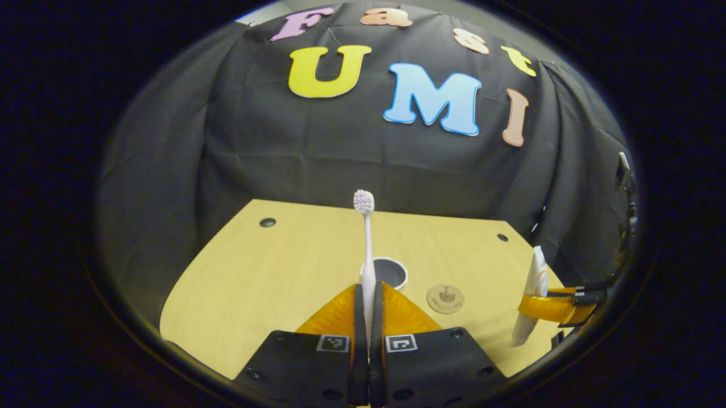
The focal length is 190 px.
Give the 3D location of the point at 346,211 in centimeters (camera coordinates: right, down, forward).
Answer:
(-5.8, 1.4, 65.2)

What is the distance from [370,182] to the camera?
71.1cm

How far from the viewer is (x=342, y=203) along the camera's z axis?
2.489 ft

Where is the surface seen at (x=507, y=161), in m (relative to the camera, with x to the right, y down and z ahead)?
(0.658, -0.243, 0.601)

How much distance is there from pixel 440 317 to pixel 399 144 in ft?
2.082

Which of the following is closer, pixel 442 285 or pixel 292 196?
pixel 442 285

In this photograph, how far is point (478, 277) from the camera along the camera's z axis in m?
0.364

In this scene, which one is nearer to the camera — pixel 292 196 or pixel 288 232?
pixel 288 232

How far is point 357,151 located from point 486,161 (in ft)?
1.868

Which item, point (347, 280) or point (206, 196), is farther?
point (206, 196)

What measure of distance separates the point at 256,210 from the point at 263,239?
0.658ft

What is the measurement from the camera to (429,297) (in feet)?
1.048

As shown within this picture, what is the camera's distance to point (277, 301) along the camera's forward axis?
279mm

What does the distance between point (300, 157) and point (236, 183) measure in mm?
375

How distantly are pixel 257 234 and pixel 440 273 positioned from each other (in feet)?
1.667

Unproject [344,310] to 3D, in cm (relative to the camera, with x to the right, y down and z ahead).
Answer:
(-1.2, 7.5, 10.0)

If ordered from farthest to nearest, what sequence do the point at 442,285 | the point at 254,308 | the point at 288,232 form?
1. the point at 288,232
2. the point at 442,285
3. the point at 254,308

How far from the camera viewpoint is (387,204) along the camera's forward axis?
2.478ft

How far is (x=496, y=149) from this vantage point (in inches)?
24.31

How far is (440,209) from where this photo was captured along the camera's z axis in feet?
2.512

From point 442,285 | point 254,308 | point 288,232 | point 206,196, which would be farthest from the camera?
point 206,196

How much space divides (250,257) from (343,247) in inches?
9.59

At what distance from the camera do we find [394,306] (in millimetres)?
105
